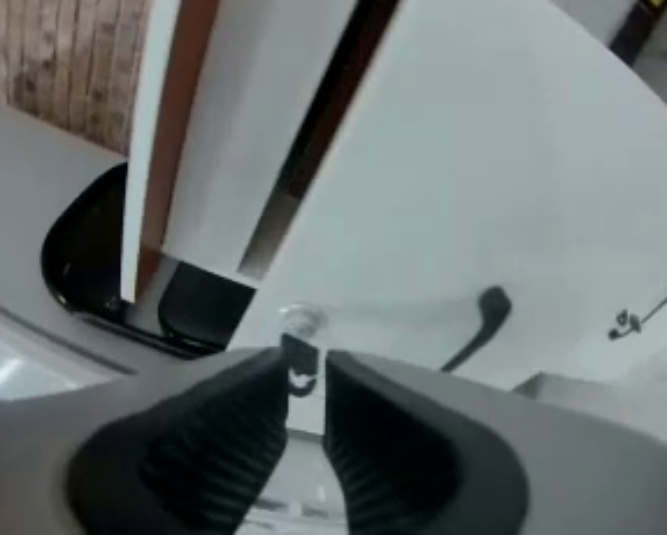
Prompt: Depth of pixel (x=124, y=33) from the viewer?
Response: 61.9 centimeters.

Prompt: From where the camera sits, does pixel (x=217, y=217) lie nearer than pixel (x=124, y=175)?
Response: Yes.

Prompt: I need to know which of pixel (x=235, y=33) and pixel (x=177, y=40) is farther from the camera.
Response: Pixel (x=235, y=33).

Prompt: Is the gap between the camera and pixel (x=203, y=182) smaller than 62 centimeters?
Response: Yes.

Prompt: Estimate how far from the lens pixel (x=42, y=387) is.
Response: 53.2 centimeters.

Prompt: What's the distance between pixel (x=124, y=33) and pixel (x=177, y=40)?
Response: 75.5 centimeters.

